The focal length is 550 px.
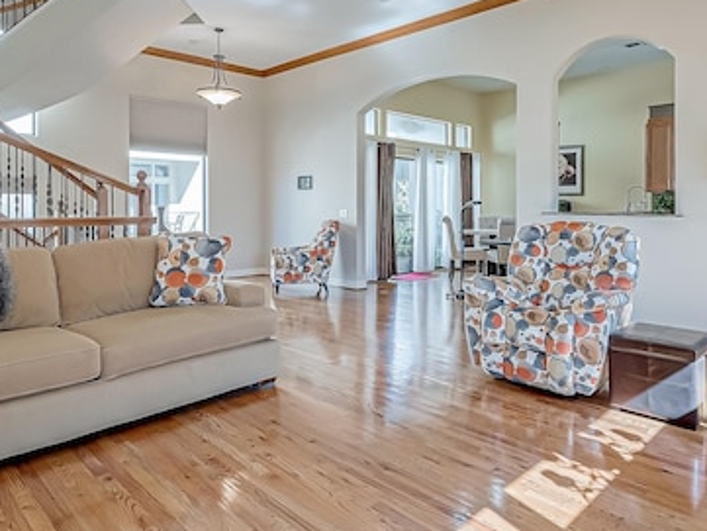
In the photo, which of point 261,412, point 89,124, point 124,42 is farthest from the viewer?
point 89,124

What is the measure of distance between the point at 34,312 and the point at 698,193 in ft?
15.9

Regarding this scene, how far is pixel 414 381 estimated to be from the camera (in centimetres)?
370

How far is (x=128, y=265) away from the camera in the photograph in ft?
11.3

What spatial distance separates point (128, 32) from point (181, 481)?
5.00m

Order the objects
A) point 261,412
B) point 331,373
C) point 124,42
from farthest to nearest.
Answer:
point 124,42
point 331,373
point 261,412

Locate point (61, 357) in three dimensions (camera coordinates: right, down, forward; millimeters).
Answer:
(-1359, 420, 2542)

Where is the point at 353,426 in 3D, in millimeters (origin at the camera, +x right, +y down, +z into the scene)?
(-7, 831, 2966)

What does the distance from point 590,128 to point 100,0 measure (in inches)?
289

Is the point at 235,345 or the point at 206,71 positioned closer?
the point at 235,345

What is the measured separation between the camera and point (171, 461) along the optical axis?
256 cm

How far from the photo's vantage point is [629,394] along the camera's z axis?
10.5ft

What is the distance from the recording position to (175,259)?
3.51 meters

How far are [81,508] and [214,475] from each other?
53cm

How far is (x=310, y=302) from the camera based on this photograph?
659 cm

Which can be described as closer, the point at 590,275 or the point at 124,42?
the point at 590,275

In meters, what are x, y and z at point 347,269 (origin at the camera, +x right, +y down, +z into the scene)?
(-0.10, 0.03, 7.65)

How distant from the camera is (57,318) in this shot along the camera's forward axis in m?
3.07

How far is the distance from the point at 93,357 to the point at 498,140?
927cm

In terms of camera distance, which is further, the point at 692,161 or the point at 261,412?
the point at 692,161

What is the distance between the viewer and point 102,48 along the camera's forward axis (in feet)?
18.5

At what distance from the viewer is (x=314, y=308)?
244 inches

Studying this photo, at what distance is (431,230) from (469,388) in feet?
20.8
